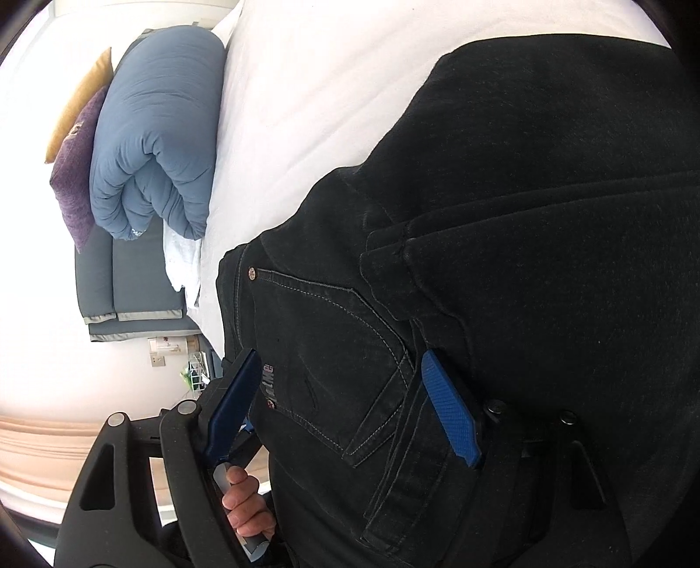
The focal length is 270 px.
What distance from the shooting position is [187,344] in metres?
1.58

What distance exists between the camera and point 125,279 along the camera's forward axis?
1153mm

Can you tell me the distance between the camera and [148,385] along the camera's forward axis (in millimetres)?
1405

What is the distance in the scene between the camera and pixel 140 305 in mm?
1236

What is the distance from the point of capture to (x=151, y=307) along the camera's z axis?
128.5 cm

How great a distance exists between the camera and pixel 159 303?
131.7 centimetres

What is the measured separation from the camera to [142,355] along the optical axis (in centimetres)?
137.7
